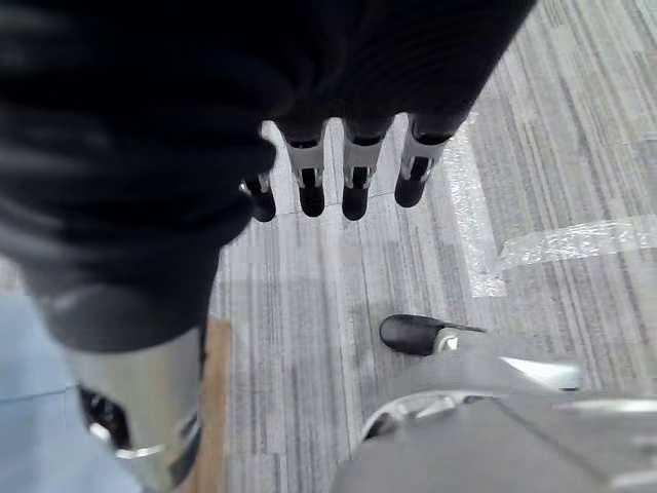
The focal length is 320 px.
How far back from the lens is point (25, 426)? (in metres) Approx. 0.296 metres
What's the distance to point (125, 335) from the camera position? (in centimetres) Approx. 7.3 centimetres
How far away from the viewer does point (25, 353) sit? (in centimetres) Approx. 30.3 centimetres
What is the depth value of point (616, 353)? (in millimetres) Approx. 497 millimetres
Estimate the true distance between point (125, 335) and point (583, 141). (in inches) Approx. 30.2 inches
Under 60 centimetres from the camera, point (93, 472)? Yes
